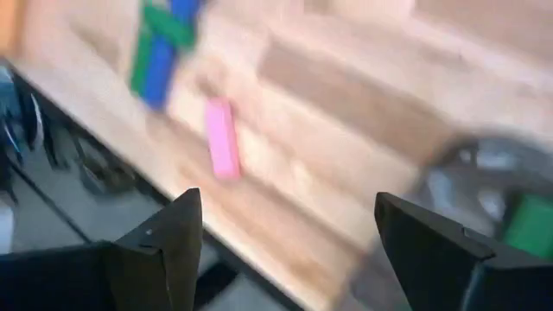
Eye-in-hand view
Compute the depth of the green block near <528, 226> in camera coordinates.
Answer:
19.6 cm
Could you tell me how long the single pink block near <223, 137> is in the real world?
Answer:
8.3 cm
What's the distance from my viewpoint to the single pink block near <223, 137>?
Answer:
28.5 cm
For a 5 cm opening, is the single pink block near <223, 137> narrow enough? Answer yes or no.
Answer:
yes
